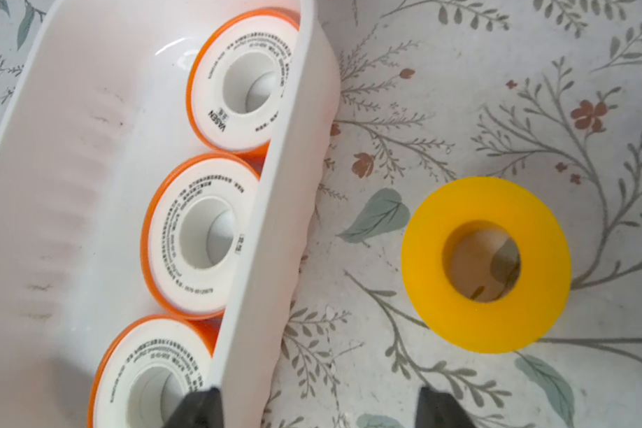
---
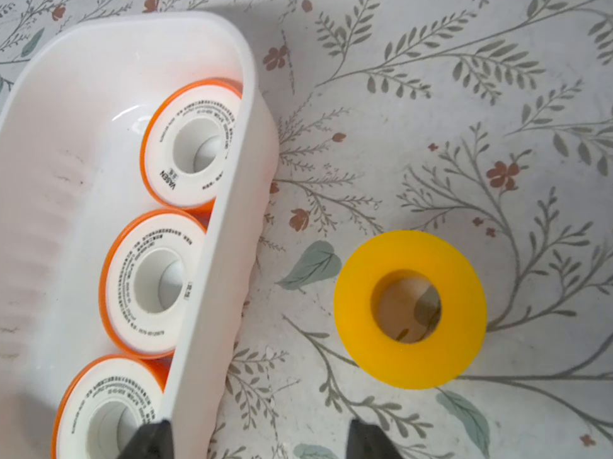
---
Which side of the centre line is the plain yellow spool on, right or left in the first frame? Right.
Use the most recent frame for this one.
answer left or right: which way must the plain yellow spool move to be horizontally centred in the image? Left.
